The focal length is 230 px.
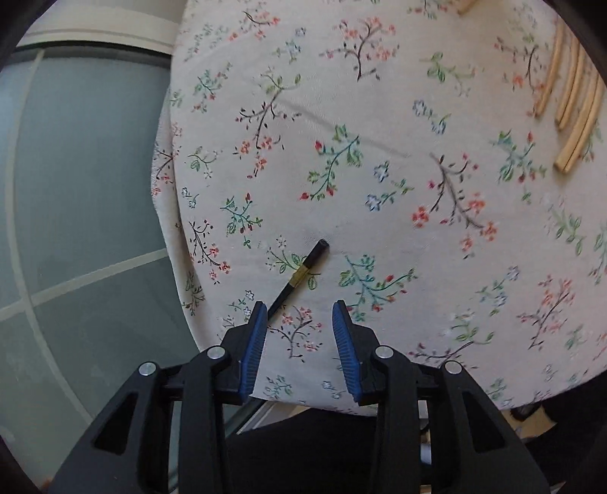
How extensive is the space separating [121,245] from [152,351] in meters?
0.12

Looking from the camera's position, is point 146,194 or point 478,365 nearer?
point 478,365

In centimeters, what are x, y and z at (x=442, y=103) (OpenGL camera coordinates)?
(8.2, 8.4, -9.5)

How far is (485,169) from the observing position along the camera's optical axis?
3.72 inches

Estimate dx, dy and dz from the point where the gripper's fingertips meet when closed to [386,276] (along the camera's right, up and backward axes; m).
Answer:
(0.053, 0.021, -0.010)

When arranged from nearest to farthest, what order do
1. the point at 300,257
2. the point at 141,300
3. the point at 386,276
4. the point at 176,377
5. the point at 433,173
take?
1. the point at 176,377
2. the point at 433,173
3. the point at 386,276
4. the point at 300,257
5. the point at 141,300

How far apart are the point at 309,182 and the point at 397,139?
0.06 metres

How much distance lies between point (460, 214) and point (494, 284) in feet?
0.16

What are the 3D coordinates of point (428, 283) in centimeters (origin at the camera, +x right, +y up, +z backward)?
(7.8, -1.9, -12.7)

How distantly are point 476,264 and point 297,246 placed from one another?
0.393 feet

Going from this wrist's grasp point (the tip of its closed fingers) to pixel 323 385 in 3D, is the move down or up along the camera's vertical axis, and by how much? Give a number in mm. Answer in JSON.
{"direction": "down", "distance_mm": 85}

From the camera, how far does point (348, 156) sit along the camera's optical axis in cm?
13.1

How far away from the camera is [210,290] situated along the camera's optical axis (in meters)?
0.22

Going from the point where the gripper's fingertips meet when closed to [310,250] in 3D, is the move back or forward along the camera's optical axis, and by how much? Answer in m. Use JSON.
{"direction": "forward", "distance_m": 0.031}

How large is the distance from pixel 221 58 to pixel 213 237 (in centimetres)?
17.1

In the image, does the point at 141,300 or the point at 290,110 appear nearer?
the point at 290,110

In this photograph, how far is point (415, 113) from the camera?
10.5 centimetres

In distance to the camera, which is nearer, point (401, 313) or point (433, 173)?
point (433, 173)

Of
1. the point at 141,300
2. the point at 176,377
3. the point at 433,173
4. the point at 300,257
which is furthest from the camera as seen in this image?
the point at 141,300

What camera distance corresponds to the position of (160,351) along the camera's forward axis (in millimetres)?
205

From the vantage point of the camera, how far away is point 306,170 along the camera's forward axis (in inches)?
5.76

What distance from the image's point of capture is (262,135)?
0.505 ft

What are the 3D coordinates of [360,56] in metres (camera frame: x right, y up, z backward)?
(0.039, 0.124, -0.107)

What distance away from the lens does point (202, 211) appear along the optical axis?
19.7 centimetres

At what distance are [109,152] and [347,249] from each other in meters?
0.25

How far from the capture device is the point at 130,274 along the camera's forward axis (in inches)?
7.44

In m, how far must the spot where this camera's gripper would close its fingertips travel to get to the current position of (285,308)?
0.06
